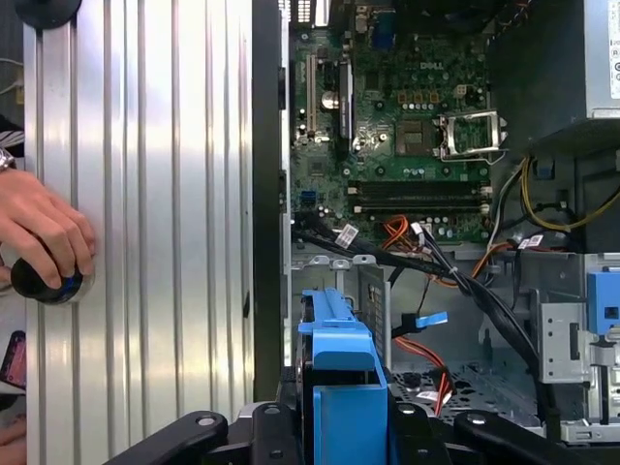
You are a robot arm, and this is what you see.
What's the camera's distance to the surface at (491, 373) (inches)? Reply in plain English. The camera sees the surface at (491, 373) at a depth of 17.1 inches.
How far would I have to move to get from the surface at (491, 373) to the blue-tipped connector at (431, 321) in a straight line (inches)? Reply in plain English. The direct distance between the surface at (491, 373) and the blue-tipped connector at (431, 321) works out to 8.4 inches.
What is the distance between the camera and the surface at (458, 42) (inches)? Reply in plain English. The distance from the camera to the surface at (458, 42) is 17.3 inches.
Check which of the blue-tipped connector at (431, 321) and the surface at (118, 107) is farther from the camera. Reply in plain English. Comparing how far the blue-tipped connector at (431, 321) and the surface at (118, 107) are from the camera, the farther is the surface at (118, 107).
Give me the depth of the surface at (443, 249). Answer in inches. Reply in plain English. Relative to the camera, the surface at (443, 249) sits at a depth of 17.5 inches.
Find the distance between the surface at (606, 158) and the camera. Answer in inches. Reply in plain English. The photo places the surface at (606, 158) at a depth of 16.1 inches.
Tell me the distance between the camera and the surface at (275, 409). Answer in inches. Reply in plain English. The camera is separated from the surface at (275, 409) by 4.4 inches.
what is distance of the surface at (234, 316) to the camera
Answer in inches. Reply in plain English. The range from the camera to the surface at (234, 316) is 17.8 inches.
